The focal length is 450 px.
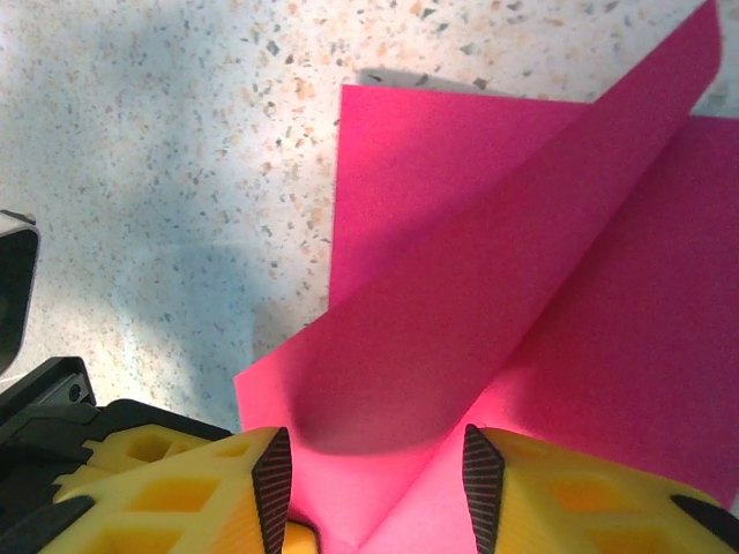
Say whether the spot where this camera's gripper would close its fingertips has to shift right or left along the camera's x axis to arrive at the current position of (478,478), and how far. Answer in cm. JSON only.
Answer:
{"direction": "right", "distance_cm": 1.8}

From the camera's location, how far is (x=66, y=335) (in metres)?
0.292

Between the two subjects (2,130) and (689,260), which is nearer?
(689,260)

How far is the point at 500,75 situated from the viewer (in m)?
0.087

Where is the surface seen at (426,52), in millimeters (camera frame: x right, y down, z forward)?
(12, -49, 96)

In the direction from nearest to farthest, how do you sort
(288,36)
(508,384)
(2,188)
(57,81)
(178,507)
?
(178,507) → (508,384) → (288,36) → (57,81) → (2,188)

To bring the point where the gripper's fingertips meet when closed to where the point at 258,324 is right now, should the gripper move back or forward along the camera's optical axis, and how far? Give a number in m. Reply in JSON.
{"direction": "forward", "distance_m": 0.061}

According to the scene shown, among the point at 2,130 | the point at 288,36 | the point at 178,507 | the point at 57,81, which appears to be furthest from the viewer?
the point at 2,130

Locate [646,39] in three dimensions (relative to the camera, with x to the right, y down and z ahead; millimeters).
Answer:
(44, -39, 72)

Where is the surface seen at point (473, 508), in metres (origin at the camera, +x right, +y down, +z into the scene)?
(0.020, 0.044, 0.086)

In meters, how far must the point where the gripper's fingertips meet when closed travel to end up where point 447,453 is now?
0.025

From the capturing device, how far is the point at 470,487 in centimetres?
8.9

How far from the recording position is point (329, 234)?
0.408 feet

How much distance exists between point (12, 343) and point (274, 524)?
0.303 ft

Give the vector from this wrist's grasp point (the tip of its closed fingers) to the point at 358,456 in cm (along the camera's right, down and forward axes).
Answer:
(-0.4, 0.2, 0.2)

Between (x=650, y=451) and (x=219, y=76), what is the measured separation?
0.150 m

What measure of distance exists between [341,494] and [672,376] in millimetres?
75

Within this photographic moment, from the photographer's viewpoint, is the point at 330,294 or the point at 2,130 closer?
the point at 330,294

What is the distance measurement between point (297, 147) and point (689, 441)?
0.112m

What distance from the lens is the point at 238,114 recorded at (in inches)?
5.47

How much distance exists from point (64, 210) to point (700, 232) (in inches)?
11.38

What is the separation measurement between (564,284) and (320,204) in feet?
0.221

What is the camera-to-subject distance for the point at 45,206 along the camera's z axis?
0.269 metres

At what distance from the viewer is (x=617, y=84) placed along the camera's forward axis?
0.072m

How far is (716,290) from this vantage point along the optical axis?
7.2cm

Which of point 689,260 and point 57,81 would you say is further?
point 57,81

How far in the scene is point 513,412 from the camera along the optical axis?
0.098m
